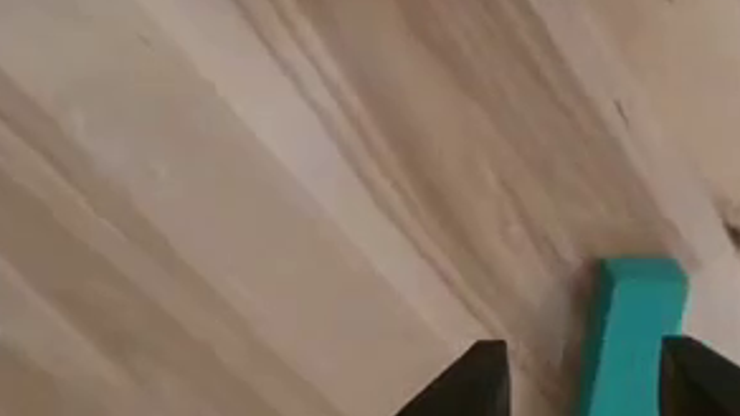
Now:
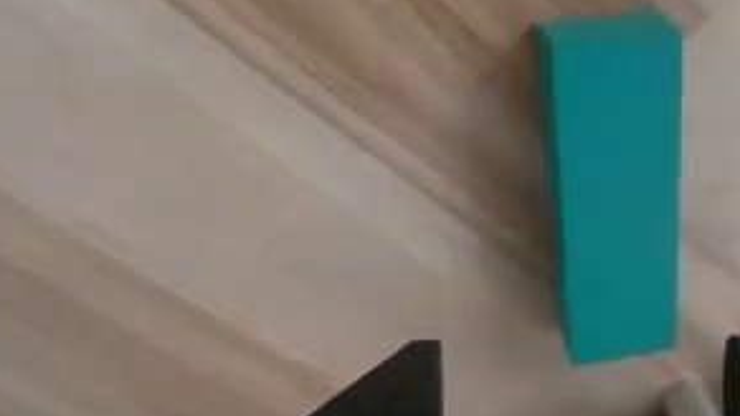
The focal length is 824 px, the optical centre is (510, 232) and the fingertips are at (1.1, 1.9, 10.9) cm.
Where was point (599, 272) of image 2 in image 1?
out of view
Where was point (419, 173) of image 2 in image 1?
[507, 340]
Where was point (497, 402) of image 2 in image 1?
out of view
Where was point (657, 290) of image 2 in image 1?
out of view
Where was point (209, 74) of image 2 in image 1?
[397, 262]
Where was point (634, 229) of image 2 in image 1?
[639, 391]
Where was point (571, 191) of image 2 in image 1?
[608, 365]
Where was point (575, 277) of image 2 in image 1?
out of view
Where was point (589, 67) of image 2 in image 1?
[629, 285]
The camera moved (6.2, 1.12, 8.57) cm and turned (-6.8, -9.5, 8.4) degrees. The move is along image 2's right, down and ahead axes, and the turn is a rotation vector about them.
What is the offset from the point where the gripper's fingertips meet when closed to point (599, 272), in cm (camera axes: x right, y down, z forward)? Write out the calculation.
Same point in image 1: out of view, so can't triangulate
Depth by eye ≈ 16.8 cm
Right of the camera = (x − centre x) × depth / focal length = (599 − 510) × 16.8 / 824 = 1.8 cm
Down from the camera = (y − centre y) × depth / focal length = (272 − 232) × 16.8 / 824 = 0.8 cm
Offset = (right, down, depth) − fingertips = (1.8, 0.8, 16.8) − (1.1, 1.9, 10.9) = (0.7, -1.1, 5.9) cm
Between the fingers? no
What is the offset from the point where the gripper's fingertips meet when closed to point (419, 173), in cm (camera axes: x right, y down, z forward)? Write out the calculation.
Same point in image 1: (507, 340)
Lens distortion: small
Without the rotation = (507, 340) rotated by (6.8, 9.5, -8.4) degrees = (653, 232)
Disparity in x = 653 − 419 = 234 px
Pixels from centre = 653 − 510 = 143 px
Depth = (focal length × move right − pixels from centre × move ahead) / disparity = (824 × 6.2 − 143 × 8.57) / 234 = (5108.8 − 1225.51) / 234 = 3883.29 / 234 = 16.6 cm
Right of the camera = (x − centre x) × depth / focal length = (419 − 510) × 16.6 / 824 = -1.8 cm
Down from the camera = (y − centre y) × depth / focal length = (173 − 232) × 16.6 / 824 = -1.2 cm
Offset = (right, down, depth) − fingertips = (-1.8, -1.2, 16.6) − (1.1, 1.9, 10.9) = (-2.9, -3.1, 5.7) cm
Between the fingers? no
